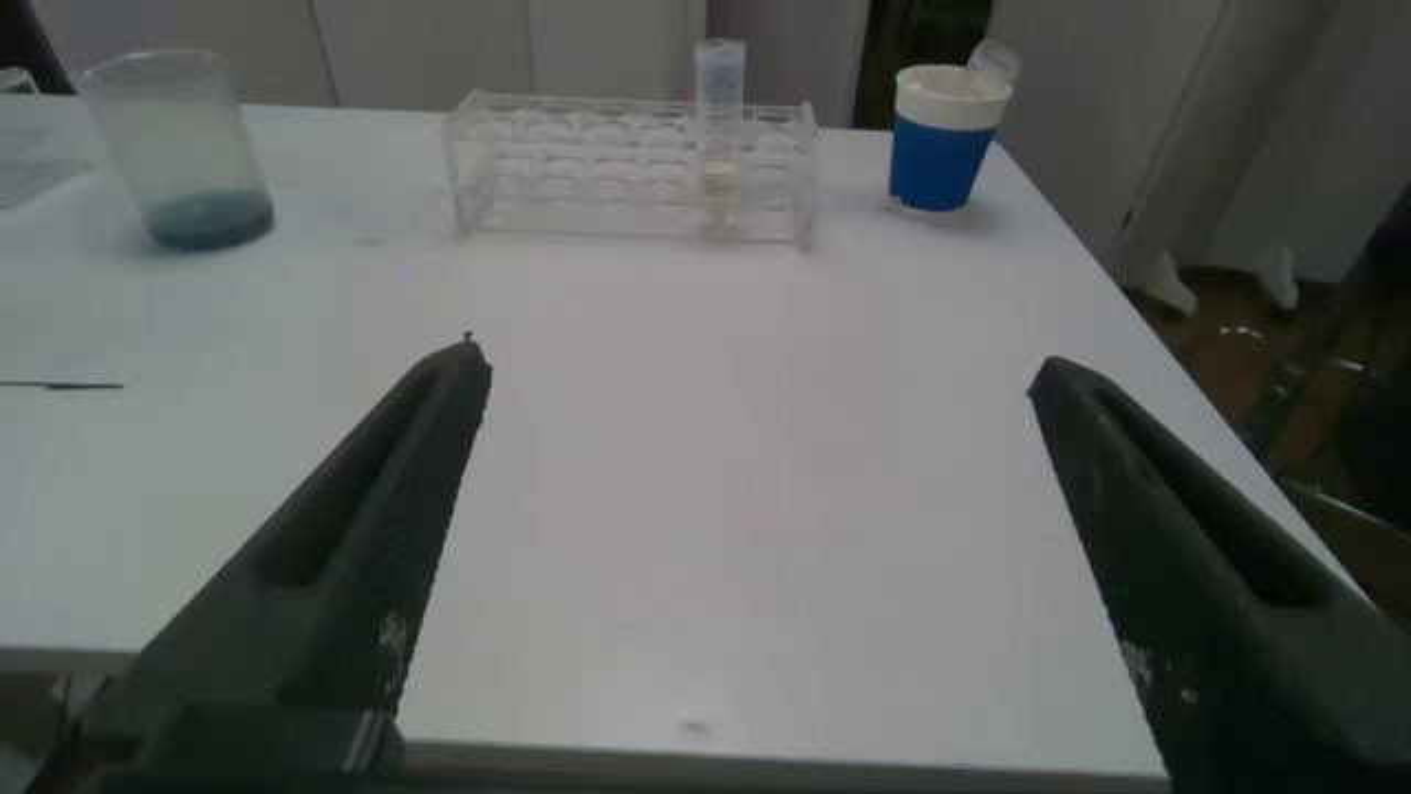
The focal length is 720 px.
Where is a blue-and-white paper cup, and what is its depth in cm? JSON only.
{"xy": [949, 111], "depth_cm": 46.8}
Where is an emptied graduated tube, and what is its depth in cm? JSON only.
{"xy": [717, 51], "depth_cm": 42.5}
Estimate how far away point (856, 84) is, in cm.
120.6
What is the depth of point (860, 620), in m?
0.264
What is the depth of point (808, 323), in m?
0.415
